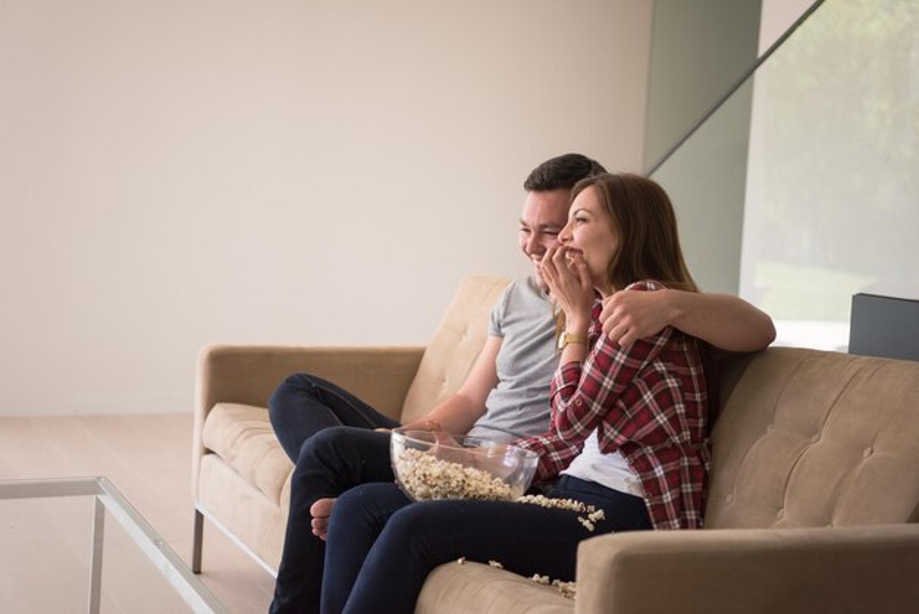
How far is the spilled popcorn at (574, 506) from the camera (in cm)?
204.6
